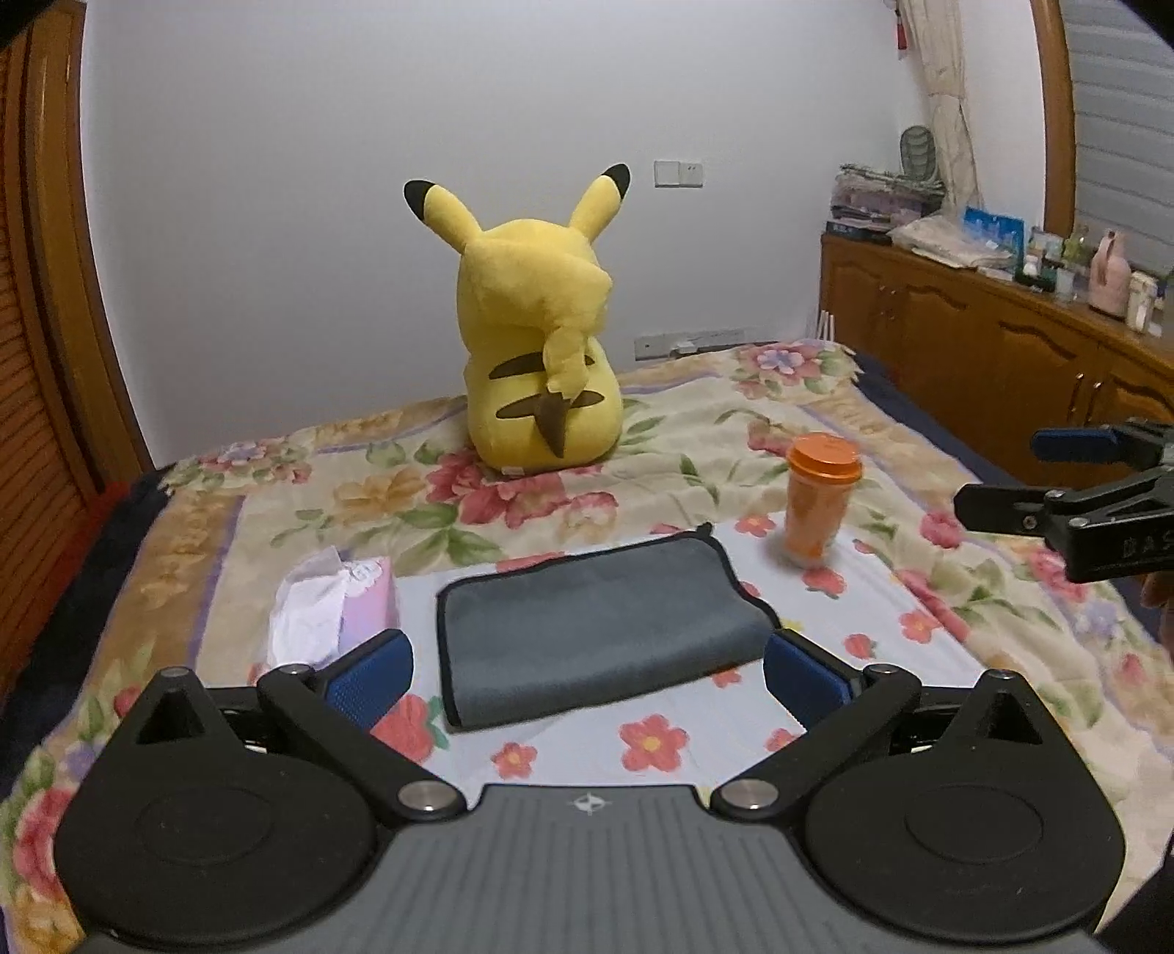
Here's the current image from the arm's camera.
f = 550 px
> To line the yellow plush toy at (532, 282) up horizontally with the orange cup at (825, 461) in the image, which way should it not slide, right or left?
Left.
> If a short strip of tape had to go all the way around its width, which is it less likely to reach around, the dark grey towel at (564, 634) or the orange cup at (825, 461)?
The dark grey towel.
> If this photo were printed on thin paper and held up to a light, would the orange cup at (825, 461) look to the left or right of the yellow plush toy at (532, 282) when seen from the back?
Left.
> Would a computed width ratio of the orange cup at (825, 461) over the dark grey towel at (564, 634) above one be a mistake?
Yes.
